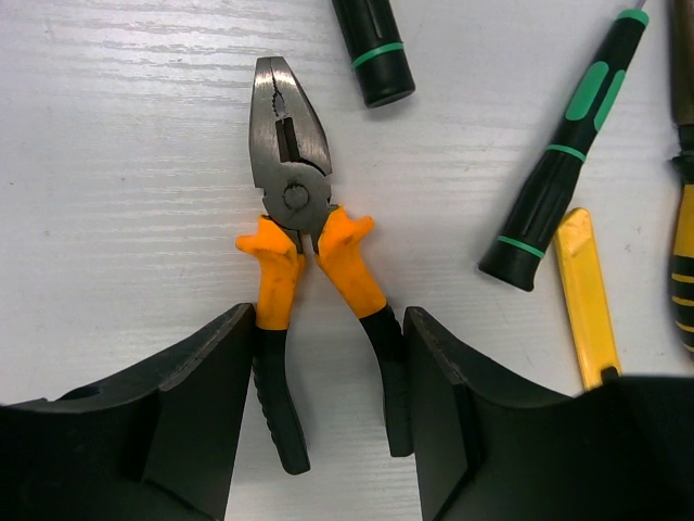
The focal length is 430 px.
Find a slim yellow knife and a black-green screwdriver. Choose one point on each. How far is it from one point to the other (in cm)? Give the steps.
Slim yellow knife: at (586, 293), depth ≈ 15.5 cm
Black-green screwdriver: at (553, 163), depth ≈ 14.0 cm
Gap across the image ≈ 4.8 cm
Depth gap = 15.5 - 14.0 = 1.5 cm
Straight-line distance = sqrt(gap across the image^2 + depth gap^2) = sqrt(4.8^2 + 1.5^2) = 5.0 cm
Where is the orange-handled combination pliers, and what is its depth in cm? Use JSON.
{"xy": [291, 206], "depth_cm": 13.2}
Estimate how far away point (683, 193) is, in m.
0.155
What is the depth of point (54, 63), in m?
0.125
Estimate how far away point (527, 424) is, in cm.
4.9
